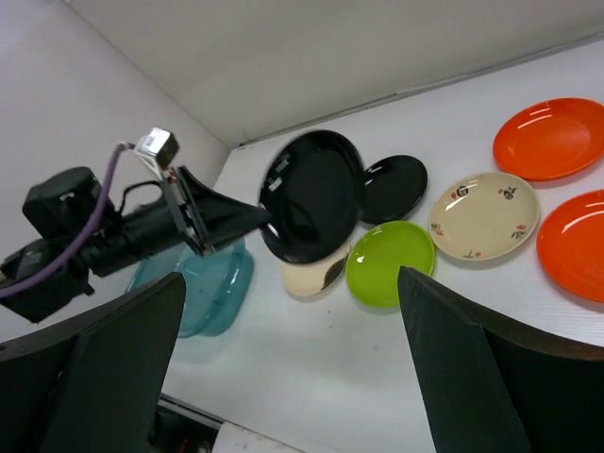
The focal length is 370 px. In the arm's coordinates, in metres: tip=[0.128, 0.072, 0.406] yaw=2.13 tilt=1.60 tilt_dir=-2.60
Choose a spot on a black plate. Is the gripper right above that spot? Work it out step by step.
Black plate: pixel (313, 189)
Spot straight below the gripper: (511, 448)
Offset right in the picture ~ -0.071 m
Offset up in the picture ~ 0.217 m
Picture right, in the arm's axes = (cos(yaw), sin(yaw)) = (cos(2.13), sin(2.13)) = (-0.531, 0.848)
Picture up, in the arm's axes = (-sin(yaw), cos(yaw)) = (-0.848, -0.531)
Move = offset right * picture right + offset up * picture up = -0.071 * (-0.531, 0.848) + 0.217 * (-0.848, -0.531) = (-0.146, -0.175) m
Goal = tip + move = (0.128, 0.072) + (-0.146, -0.175) = (-0.018, -0.103) m
Length of the move = sqrt((-0.146)**2 + (-0.175)**2) = 0.228 m
Lined up (within 0.02 m)? 0.228 >= 0.02, so no
